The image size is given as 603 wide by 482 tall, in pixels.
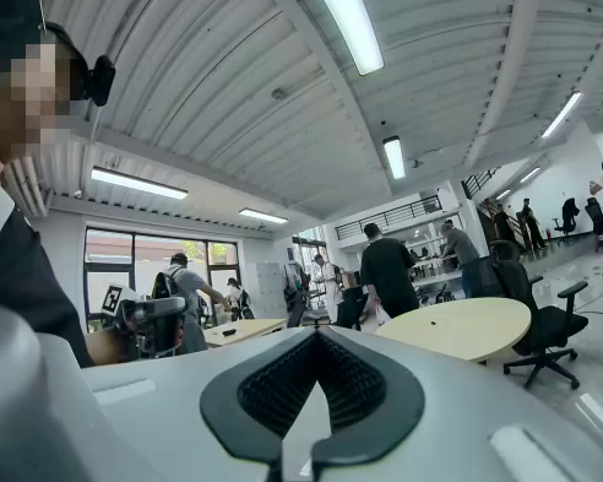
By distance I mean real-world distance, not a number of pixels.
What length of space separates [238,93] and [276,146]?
0.891 m

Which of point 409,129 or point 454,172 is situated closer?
point 409,129

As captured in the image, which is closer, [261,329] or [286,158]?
[261,329]

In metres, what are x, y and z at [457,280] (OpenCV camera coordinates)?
(3.867, 1.012, 3.670)

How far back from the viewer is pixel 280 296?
5.106 m

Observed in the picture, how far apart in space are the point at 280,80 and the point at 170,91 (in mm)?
977

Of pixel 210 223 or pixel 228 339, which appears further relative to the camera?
pixel 210 223

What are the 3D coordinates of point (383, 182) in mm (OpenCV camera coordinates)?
(1641, -1196, 3430)

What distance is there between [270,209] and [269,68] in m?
3.234

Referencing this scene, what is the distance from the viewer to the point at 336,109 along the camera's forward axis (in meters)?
1.753

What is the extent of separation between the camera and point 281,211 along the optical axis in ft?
14.838

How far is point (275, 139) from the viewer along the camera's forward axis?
2.105 meters

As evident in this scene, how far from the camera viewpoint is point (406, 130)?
2.152 m

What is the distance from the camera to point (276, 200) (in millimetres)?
3560

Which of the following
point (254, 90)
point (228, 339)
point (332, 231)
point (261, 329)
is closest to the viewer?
point (254, 90)

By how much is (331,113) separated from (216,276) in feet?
14.166

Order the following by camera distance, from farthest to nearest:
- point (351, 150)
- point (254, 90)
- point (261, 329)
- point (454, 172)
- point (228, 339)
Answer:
1. point (454, 172)
2. point (351, 150)
3. point (261, 329)
4. point (228, 339)
5. point (254, 90)

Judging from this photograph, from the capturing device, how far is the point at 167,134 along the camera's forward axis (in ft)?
5.298

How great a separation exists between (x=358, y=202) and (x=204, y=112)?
3988mm

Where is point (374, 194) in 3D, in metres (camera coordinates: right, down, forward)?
(1.843, -1.186, 4.391)

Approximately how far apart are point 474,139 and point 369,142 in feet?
7.593

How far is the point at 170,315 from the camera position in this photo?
30.6 centimetres

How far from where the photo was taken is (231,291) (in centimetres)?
442.7
